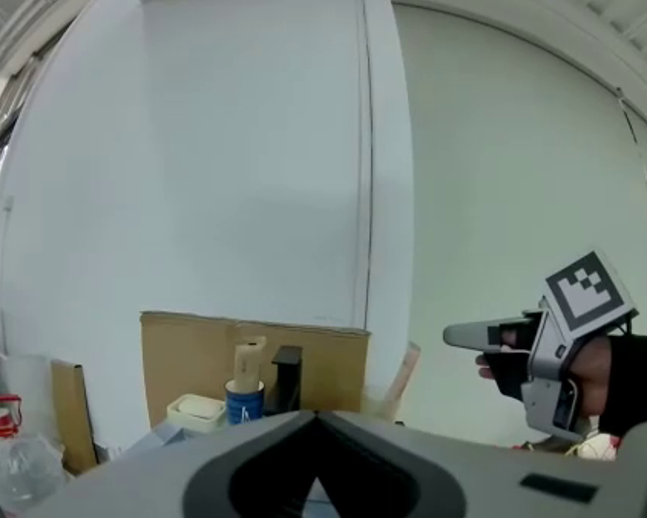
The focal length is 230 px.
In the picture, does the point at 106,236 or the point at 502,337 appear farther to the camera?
the point at 106,236

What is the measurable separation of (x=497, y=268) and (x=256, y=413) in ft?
2.648

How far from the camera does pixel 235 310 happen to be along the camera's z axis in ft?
1.773

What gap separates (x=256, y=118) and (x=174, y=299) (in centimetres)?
55.9

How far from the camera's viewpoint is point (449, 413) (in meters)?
0.609

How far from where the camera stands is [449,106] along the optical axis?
748 millimetres

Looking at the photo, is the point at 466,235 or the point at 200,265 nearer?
the point at 200,265

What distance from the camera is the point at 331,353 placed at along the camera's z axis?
47.7 centimetres

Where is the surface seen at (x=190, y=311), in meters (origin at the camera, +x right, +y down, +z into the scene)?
(-0.353, 0.132, 0.547)

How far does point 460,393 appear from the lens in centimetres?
61.7

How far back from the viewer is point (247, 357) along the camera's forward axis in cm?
33.9

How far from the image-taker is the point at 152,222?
1.947 feet

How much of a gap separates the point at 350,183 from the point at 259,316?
0.397 m

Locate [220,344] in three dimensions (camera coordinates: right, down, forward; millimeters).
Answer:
(-253, 202, 503)

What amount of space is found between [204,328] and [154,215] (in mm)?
382

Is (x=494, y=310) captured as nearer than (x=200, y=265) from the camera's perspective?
No

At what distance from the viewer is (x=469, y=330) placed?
0.743 ft

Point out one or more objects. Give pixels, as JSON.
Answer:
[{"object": "pale toothbrush", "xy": [403, 374]}]
